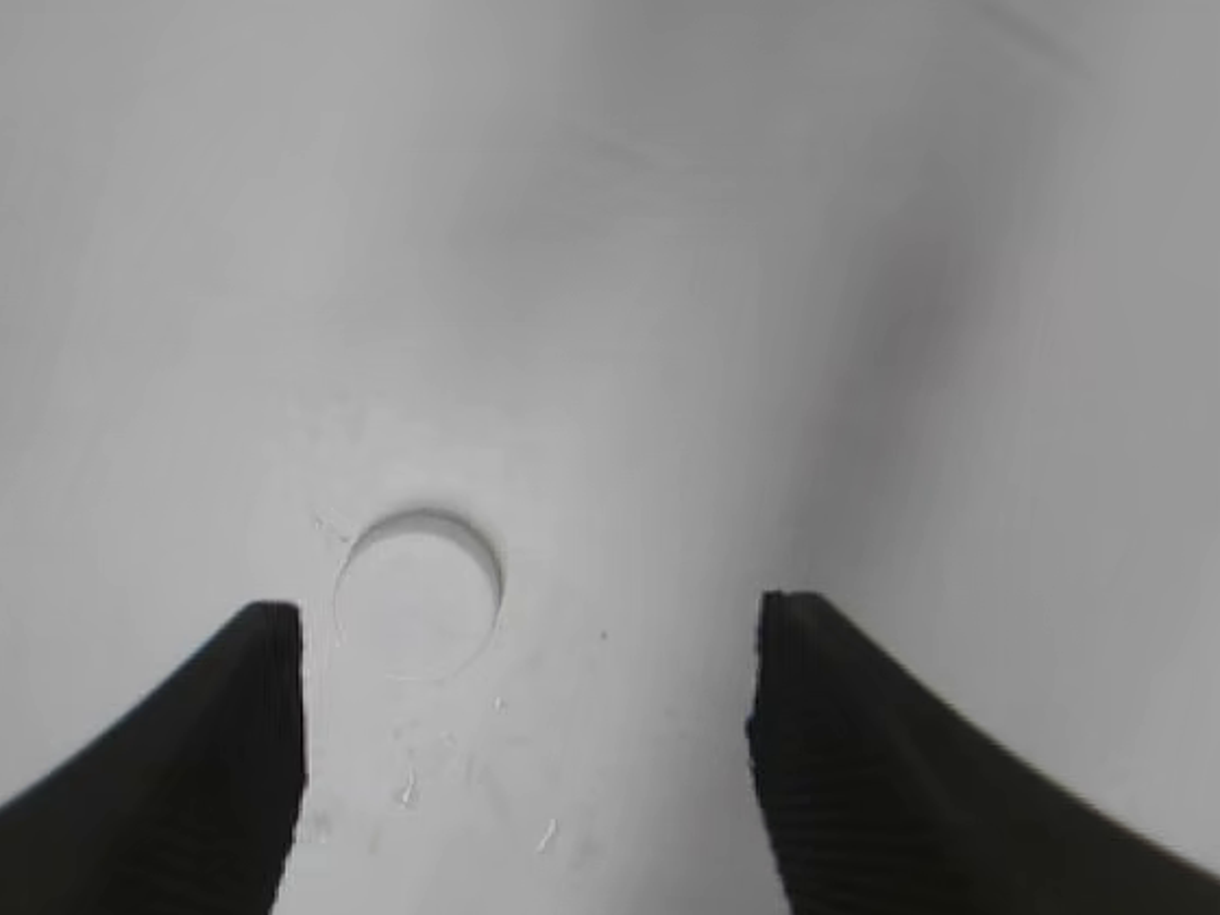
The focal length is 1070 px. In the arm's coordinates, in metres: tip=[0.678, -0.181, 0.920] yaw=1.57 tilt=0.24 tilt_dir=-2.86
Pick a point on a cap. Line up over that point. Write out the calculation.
Cap: pixel (419, 593)
Going straight down, the gripper lands at: (562, 453)
Gap right in the image ≈ -0.035 m
Gap up in the image ≈ -0.034 m
Image right, in the arm's axes = (cos(yaw), sin(yaw)) = (cos(1.57), sin(1.57)) = (0.001, 1.000)
Image up, in the arm's axes = (-sin(yaw), cos(yaw)) = (-1.000, 0.001)
Move = gap right · image right + gap up · image up = -0.035 · (0.001, 1.000) + (-0.034) · (-1.000, 0.001) = (0.034, -0.035) m
New position = tip + move = (0.678, -0.181) + (0.034, -0.035) = (0.712, -0.216) m
Distance to move = √(0.034² + (-0.035)²) = 0.049 m
Lined up before moving (within 0.02 m)? 0.049 ≥ 0.02, so no
